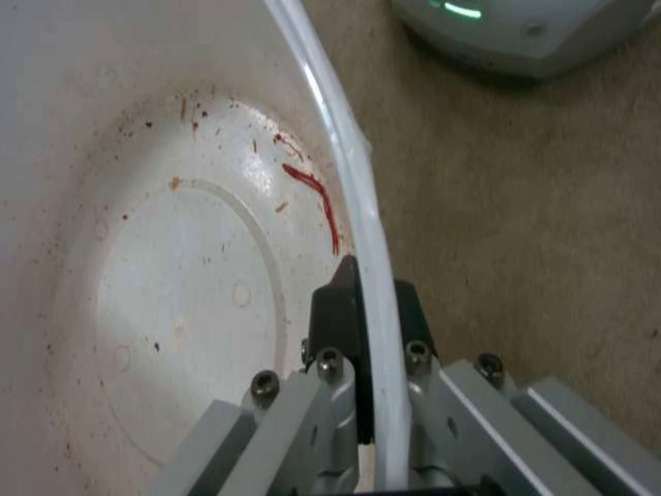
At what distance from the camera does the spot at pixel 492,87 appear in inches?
around 26.4 inches
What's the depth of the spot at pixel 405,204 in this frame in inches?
around 29.0 inches
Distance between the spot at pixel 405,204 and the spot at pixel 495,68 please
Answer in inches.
around 10.1 inches
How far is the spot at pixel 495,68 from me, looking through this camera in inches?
around 24.8 inches
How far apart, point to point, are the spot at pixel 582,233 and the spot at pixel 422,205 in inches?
around 11.4 inches
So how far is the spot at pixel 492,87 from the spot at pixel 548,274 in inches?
around 11.6 inches
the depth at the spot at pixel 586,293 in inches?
around 24.0 inches
